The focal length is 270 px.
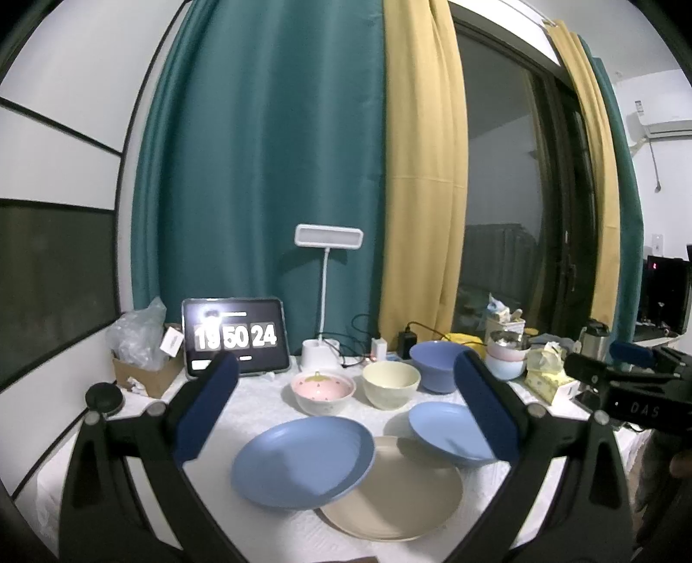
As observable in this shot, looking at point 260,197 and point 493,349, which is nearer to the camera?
point 493,349

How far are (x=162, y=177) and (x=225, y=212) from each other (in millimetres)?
204

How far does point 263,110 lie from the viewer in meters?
0.560

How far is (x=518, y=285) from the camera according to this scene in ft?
4.158

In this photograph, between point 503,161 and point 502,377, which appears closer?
point 502,377

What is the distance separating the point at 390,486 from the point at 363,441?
0.079 metres

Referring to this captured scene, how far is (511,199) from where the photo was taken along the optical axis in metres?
1.154

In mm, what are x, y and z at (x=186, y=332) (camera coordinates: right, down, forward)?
(-349, 113, 500)

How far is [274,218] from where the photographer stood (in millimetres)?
631

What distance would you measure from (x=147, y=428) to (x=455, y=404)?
502 millimetres

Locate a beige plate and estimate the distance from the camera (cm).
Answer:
[396, 495], 25.8 cm

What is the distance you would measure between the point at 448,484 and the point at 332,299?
0.494 metres

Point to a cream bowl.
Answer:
(390, 382)

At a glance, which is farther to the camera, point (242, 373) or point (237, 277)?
point (237, 277)

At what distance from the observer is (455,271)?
685 millimetres

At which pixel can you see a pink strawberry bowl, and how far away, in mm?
[322,392], 506 mm

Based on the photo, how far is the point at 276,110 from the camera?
56.6 cm

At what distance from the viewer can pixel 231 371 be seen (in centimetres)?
10.0

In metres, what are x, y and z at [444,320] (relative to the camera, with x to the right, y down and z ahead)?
(0.282, 0.113, 0.719)

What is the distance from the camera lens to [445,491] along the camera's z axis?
0.834 feet
